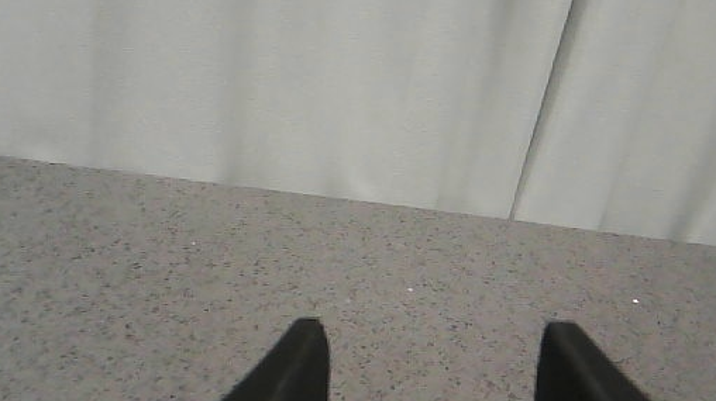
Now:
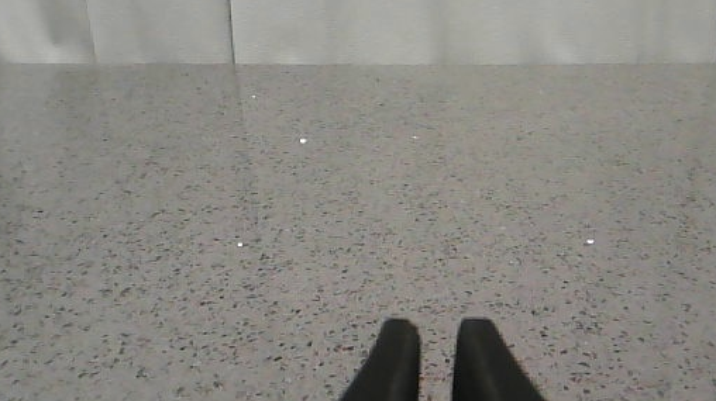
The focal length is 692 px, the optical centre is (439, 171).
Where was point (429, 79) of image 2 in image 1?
[206, 210]
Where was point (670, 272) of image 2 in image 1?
out of view
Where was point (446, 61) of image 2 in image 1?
[234, 175]
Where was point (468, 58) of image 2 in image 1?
[261, 173]
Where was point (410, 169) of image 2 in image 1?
out of view
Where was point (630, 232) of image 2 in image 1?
out of view
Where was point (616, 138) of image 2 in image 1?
[384, 356]
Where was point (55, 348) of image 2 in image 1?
out of view
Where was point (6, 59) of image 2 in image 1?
out of view
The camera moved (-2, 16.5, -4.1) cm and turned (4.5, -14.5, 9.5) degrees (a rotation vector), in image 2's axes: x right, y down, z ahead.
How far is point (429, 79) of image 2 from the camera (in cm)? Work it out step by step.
Same point in image 1: (206, 210)
Lens distortion: small
With the camera's turn undone = (206, 210) rotated by (-4.5, 14.5, -9.5) degrees = (401, 284)
Parallax in y = 284 - 79 = 205 px
Pixels from centre = 284 - 171 = 113 px
Depth = (focal length · move down - pixels from centre · move ahead) / parallax = (692 · 16.5 - 113 · (-4.1)) / 205 = (11418 - (-463.3)) / 205 = 11881.3 / 205 = 58.0 cm
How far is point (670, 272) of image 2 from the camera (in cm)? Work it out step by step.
Same point in image 1: out of view, so can't triangulate
Depth ≈ 30.6 cm
